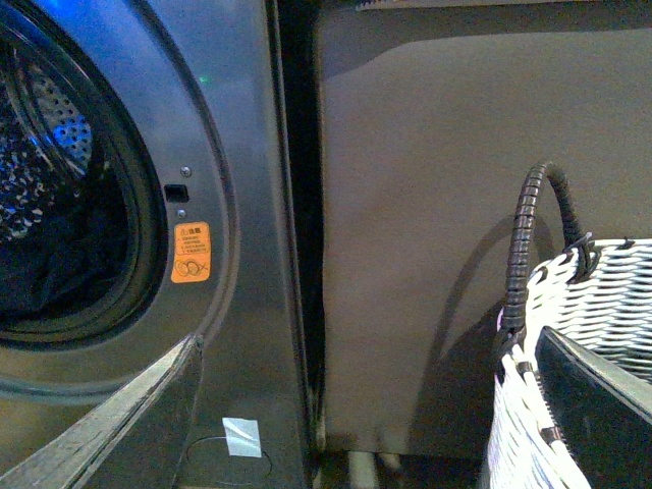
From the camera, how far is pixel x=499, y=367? From where the picture was taken, pixel x=499, y=367 is about 21.8 centimetres away.
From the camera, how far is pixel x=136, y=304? From where the picture was taken, pixel x=136, y=304 is about 40.0 centimetres away.
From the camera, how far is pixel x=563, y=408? From where the picture was taken, pixel x=563, y=408 is about 8.9 centimetres away.
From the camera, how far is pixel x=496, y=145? From where the picture was taken, pixel x=496, y=145 is about 30.1 centimetres away.
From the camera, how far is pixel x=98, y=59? From where the picture was taken, pixel x=98, y=59 is about 28.4 centimetres away.
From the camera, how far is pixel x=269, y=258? From where the picture was taken, pixel x=269, y=258 is about 34.6 centimetres away.
